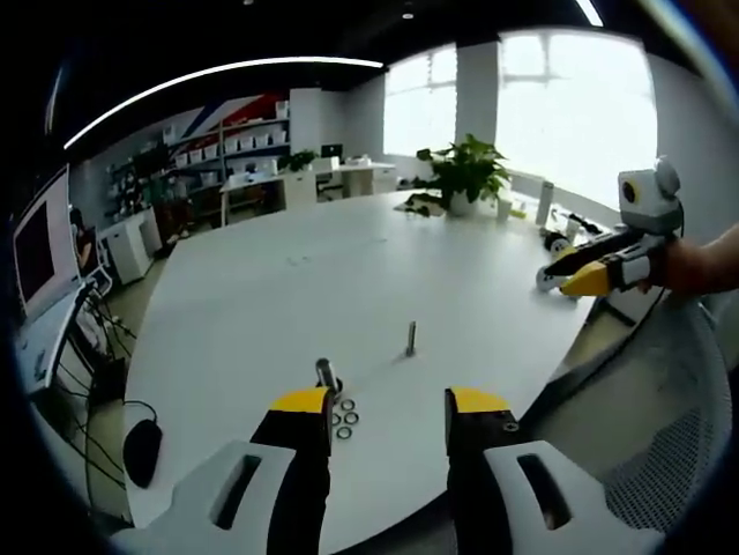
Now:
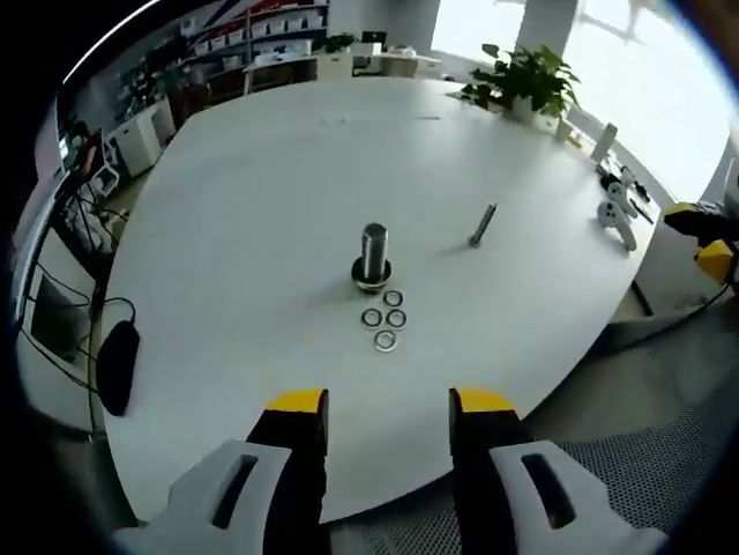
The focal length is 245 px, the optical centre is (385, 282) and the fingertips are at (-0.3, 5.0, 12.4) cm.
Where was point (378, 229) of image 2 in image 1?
[325, 362]
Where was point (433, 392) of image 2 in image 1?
[384, 466]
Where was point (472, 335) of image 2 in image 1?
[412, 422]
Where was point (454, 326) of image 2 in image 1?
[396, 418]
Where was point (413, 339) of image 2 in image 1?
[365, 431]
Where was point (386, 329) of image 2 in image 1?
[344, 426]
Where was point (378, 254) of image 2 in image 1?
[329, 378]
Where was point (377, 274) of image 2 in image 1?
[333, 389]
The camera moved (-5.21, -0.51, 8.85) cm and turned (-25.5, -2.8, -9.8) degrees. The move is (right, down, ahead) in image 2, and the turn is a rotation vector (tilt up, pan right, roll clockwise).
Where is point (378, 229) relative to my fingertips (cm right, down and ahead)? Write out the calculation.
Same point in image 1: (325, 362)
Lens distortion: too large to triangulate
Depth by eye ≈ 17.8 cm
Right of the camera = (x - centre x) · depth / focal length = (378 - 385) · 17.8 / 245 = -0.5 cm
Down from the camera = (y - centre y) · depth / focal length = (229 - 282) · 17.8 / 245 = -3.9 cm
From the fingertips = (right, down, depth) - fingertips = (-0.5, -3.9, 17.8) - (-0.3, 5.0, 12.4) = (-0.2, -8.9, 5.4) cm
Would the fingertips close on that exact spot? no
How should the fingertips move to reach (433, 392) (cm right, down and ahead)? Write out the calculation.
Same point in image 1: (384, 466)
Lens distortion: too large to triangulate
Depth by eye ≈ 18.2 cm
Right of the camera ≈ 3.9 cm
Down from the camera ≈ 8.9 cm
From the fingertips = (right, down, depth) - fingertips = (3.9, 8.9, 18.2) - (-0.3, 5.0, 12.4) = (4.2, 3.9, 5.8) cm
Would the fingertips close on that exact spot? no
